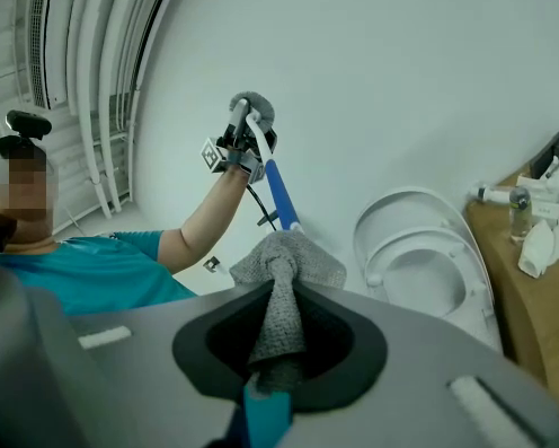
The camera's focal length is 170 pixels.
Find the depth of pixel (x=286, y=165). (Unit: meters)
0.760 m
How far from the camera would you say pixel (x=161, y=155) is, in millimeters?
1212 mm
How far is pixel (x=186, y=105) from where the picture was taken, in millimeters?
828 mm
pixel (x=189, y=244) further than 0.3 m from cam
Yes
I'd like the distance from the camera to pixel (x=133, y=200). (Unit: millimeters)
2117 mm
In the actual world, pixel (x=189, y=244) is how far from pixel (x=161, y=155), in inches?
49.3 in
